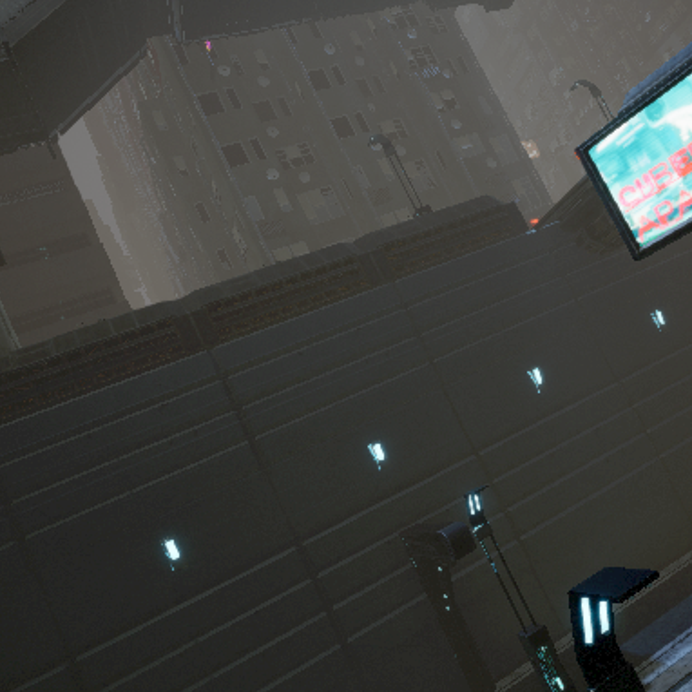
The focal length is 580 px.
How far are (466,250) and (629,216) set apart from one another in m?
13.5

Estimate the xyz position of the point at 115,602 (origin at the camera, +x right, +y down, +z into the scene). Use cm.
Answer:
(-573, 645, 1430)

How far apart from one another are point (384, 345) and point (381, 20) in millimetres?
24650

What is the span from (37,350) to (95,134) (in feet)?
216

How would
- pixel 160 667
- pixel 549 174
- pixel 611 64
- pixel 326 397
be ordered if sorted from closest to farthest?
1. pixel 160 667
2. pixel 326 397
3. pixel 611 64
4. pixel 549 174

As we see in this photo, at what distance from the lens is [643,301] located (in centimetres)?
2060

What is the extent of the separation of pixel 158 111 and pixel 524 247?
974 inches

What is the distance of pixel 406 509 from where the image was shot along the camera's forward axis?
16.3 meters

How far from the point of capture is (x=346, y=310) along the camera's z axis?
17843 millimetres

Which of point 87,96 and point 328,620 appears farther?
point 87,96

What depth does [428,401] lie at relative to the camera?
17.7m

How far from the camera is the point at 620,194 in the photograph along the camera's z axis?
22.1 ft

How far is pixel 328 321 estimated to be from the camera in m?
17.6

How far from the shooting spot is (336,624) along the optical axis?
50.2ft

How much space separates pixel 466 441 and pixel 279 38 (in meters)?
25.6

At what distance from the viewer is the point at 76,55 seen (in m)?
22.3

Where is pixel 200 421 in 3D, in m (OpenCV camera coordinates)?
(-3.97, 2.14, 16.12)

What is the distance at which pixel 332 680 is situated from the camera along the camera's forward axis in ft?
47.4

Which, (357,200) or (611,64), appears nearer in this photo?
(357,200)

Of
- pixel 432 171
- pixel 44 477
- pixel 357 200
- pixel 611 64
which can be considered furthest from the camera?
pixel 611 64

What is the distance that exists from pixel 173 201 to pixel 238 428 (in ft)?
91.9

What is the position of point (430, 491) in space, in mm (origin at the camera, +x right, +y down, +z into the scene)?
(2509, 4332, 16573)

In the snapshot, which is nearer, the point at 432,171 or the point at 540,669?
the point at 540,669
